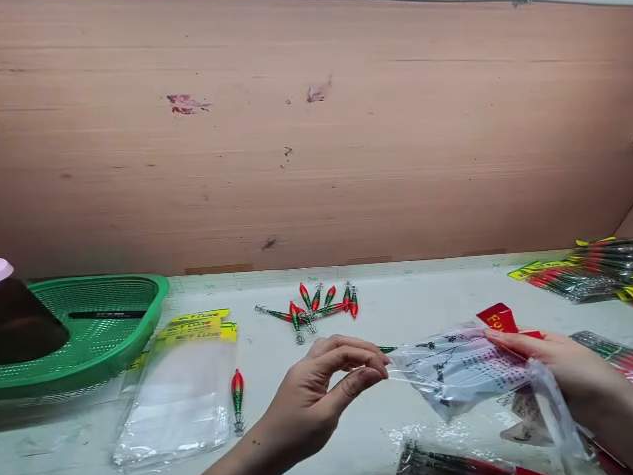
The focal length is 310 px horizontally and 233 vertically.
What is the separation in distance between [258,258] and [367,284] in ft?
0.746

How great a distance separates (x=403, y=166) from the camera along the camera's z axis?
1.669 ft

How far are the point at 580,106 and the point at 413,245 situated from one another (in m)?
0.385

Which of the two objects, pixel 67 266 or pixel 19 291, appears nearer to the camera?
pixel 19 291

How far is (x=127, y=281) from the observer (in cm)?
58.0

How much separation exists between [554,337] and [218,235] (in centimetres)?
50.6

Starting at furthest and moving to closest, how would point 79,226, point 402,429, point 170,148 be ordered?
1. point 79,226
2. point 170,148
3. point 402,429

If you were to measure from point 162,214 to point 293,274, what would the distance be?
283mm

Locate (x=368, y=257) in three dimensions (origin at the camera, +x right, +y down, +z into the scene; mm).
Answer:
(108, 54, 627)

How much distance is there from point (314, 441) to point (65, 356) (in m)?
0.485

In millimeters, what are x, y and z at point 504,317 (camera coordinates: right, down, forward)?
(185, 104, 288)

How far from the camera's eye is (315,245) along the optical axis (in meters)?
0.595

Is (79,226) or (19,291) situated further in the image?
(79,226)

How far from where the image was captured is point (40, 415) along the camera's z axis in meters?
0.404

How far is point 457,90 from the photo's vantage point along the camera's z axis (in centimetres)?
44.5

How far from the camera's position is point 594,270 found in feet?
1.937

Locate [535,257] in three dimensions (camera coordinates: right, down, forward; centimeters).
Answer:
(50.6, 6.2, 68.6)

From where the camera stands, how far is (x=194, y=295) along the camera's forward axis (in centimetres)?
62.1

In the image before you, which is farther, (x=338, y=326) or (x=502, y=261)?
(x=502, y=261)

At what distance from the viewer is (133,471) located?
319mm

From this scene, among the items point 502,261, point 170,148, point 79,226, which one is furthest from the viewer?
point 502,261

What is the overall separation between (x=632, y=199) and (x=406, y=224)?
0.463 metres

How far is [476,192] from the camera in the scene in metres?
0.551
